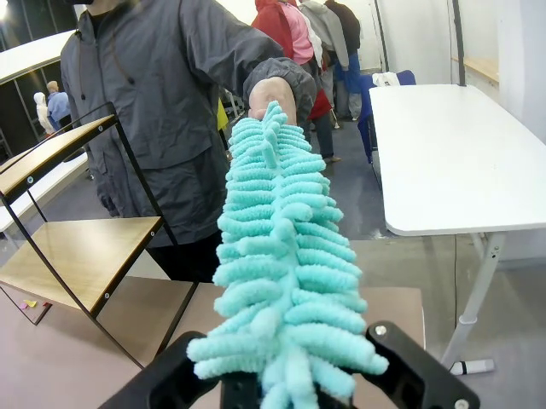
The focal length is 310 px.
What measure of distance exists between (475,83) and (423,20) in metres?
1.523

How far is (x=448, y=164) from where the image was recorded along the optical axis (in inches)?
27.75

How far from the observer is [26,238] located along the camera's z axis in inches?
9.81

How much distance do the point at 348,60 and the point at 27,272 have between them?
305.7cm

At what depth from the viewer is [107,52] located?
50.9cm

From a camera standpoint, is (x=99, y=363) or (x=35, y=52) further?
(x=35, y=52)

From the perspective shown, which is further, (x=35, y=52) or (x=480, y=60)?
(x=35, y=52)

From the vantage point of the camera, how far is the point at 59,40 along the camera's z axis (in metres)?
4.609

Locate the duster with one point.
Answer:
(281, 255)

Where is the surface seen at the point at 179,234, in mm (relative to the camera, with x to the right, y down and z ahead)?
(-226, 54, 713)

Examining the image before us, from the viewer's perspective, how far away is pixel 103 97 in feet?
1.832

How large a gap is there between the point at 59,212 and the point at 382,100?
391.3cm

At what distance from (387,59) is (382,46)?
0.166 m

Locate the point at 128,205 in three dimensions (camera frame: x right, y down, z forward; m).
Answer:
(-0.356, -0.016, 0.695)

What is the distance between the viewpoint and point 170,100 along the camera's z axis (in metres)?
0.561

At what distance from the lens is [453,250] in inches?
58.66

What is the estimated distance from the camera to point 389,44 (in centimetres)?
280.0
